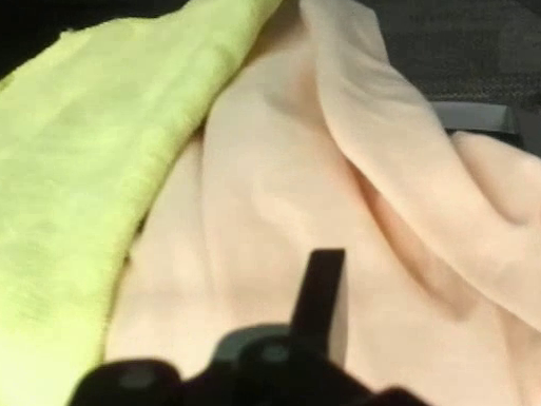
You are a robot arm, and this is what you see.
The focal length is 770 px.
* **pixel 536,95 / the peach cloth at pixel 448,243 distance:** 125.8 centimeters
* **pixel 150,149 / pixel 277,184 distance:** 5.4 centimeters
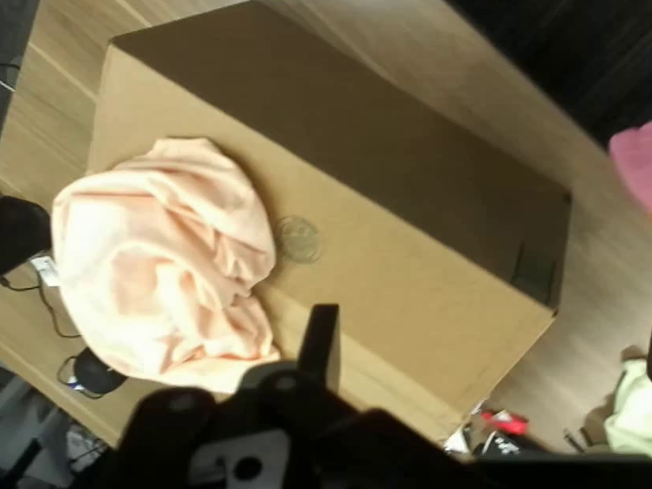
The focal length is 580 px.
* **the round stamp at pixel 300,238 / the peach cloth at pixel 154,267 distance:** 13.7 centimeters
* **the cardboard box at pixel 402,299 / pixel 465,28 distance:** 34.1 centimeters
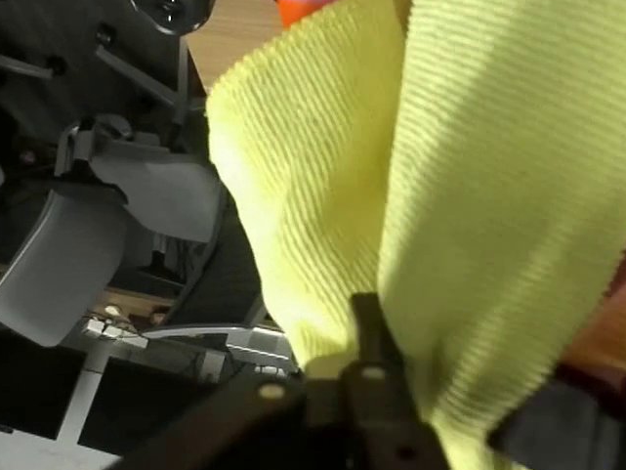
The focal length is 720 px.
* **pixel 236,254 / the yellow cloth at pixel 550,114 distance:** 190.4 centimeters
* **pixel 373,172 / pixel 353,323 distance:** 3.6 centimeters
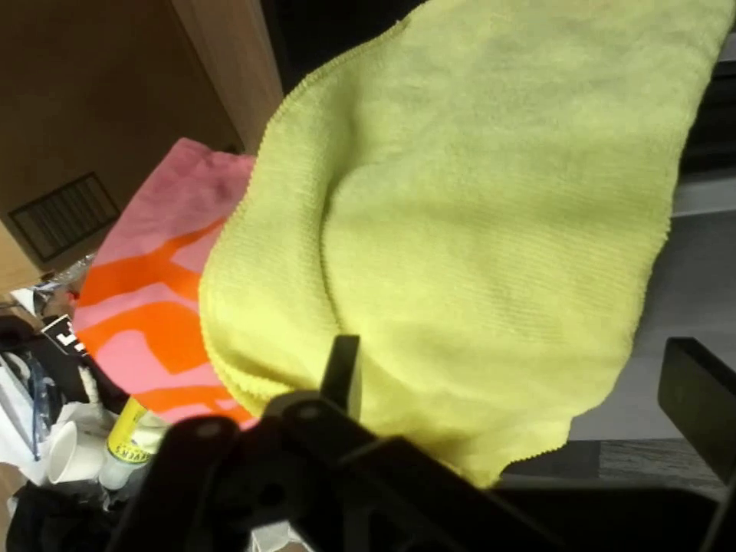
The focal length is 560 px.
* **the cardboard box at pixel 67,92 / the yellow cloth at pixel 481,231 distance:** 40.4 centimeters
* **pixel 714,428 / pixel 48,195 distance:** 43.5 centimeters
